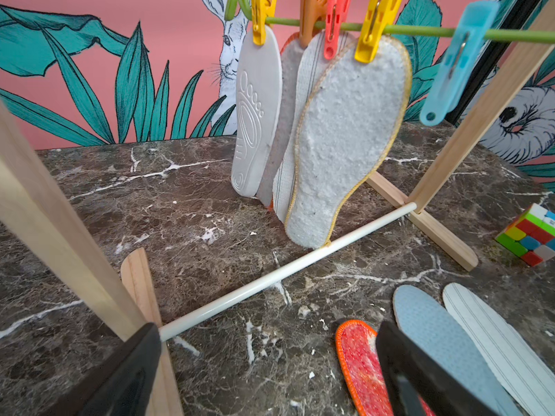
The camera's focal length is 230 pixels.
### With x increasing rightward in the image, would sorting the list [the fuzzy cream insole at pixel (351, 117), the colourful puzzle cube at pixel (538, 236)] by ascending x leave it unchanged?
yes

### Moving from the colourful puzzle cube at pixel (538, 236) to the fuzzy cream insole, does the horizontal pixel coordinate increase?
no

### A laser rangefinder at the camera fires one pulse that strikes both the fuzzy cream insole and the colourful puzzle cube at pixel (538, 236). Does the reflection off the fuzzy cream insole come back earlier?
yes

